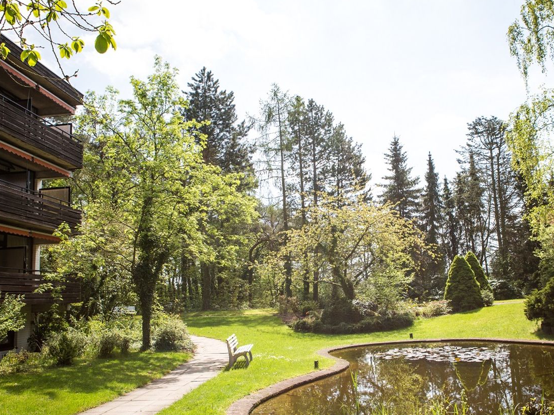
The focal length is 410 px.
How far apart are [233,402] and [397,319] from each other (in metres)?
13.7

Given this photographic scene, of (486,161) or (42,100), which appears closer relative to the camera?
(42,100)

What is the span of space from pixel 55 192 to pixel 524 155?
62.1 feet

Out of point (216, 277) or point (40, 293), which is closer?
point (40, 293)

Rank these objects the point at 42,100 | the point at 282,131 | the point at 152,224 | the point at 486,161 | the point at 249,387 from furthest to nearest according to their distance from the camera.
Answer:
the point at 486,161, the point at 282,131, the point at 42,100, the point at 152,224, the point at 249,387

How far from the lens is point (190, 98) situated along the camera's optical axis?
1413 inches

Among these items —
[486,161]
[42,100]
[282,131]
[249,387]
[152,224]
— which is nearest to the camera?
[249,387]

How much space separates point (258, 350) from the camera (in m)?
14.5

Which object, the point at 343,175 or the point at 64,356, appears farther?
the point at 343,175

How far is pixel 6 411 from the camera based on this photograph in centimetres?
709

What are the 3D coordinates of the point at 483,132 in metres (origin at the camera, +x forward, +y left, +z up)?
(38.99, -19.76, 7.20)

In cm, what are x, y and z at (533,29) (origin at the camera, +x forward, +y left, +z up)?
(1429, -897, 623)

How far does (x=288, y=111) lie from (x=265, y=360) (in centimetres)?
2366

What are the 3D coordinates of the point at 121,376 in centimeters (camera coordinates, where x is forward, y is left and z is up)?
(1020, 390, -426)

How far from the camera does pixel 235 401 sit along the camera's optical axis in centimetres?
779

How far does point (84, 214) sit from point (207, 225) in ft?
19.1

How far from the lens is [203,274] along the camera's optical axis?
34.2 m

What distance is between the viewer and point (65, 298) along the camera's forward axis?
15448 millimetres

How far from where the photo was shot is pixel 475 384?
8.67 meters

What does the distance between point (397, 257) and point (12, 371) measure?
1819 centimetres

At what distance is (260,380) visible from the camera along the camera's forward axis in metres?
9.48

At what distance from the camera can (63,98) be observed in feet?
59.4

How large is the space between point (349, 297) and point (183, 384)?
13.9 metres
